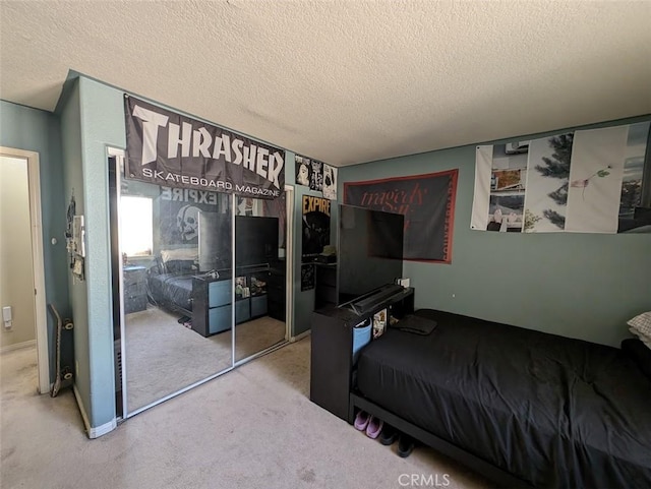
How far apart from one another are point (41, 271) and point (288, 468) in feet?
8.52

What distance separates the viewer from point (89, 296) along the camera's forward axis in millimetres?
1727

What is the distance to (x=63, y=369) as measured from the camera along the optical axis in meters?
2.27

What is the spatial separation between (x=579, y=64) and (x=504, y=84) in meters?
0.35

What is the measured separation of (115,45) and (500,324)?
11.7 ft

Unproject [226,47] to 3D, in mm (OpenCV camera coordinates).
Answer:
(-534, -1062, 1355)

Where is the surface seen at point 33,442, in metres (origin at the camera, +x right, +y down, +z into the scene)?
(-1.99, 1.35, 1.71)

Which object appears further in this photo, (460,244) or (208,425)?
(460,244)

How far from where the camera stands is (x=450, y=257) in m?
2.92

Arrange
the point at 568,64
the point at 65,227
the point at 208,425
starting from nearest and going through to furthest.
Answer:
the point at 568,64, the point at 208,425, the point at 65,227

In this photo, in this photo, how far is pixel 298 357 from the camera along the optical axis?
2.95 metres

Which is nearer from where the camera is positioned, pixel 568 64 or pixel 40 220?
pixel 568 64

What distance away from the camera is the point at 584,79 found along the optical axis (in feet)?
5.15

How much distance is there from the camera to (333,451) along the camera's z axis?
5.57 feet

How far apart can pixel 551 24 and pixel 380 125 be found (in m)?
1.27

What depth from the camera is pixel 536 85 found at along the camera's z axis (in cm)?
165

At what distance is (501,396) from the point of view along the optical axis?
139cm

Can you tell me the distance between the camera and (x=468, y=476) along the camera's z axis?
5.07 feet

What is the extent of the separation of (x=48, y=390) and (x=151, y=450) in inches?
55.7

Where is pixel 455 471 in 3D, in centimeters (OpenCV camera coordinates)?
(81, 142, 158)

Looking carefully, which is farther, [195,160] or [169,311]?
[169,311]

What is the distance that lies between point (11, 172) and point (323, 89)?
3.65 metres

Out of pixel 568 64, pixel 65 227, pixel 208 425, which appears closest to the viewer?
pixel 568 64
